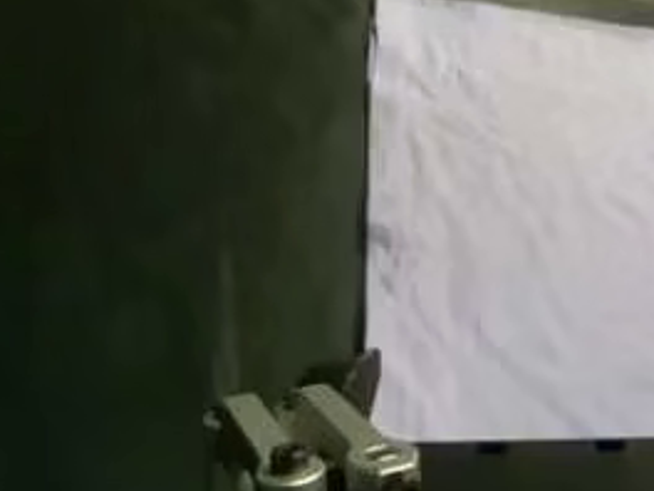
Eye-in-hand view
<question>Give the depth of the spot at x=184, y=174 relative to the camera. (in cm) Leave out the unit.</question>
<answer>40.8</answer>
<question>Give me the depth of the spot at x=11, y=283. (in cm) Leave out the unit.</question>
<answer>34.6</answer>
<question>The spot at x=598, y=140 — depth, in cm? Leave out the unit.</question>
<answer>46.2</answer>
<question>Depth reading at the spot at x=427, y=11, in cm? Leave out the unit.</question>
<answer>57.1</answer>
